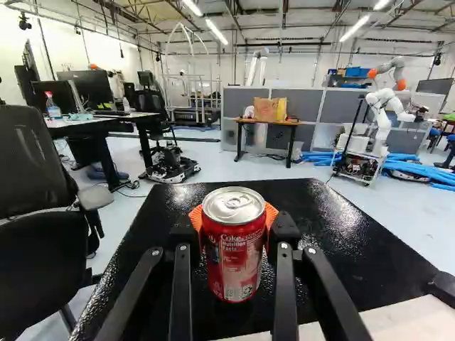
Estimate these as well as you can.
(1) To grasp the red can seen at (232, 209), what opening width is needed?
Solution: About 5.1cm.
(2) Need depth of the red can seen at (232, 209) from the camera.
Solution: Somewhere near 14.5cm.
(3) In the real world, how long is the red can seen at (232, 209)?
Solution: 11.5cm.
